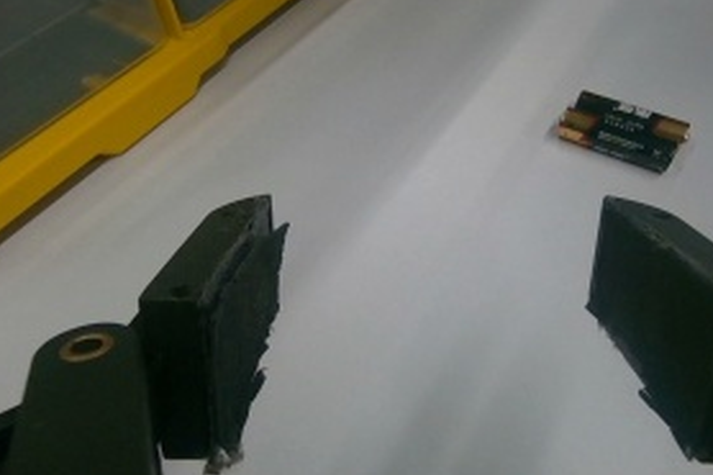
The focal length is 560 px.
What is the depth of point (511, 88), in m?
0.287
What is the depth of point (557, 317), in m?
0.205
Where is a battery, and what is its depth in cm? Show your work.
Location: (619, 129)
Edges: (565, 111), (675, 148)
Size in the image = sqrt((675 - 565)^2 + (148 - 111)^2) = 116 px
True size: about 4.9 cm
Depth = focal length * true size / size in the image = 560 * 4.9 / 116 = 23.7 cm
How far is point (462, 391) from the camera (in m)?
0.189
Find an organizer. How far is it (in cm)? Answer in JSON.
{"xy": [50, 8], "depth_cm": 21.4}
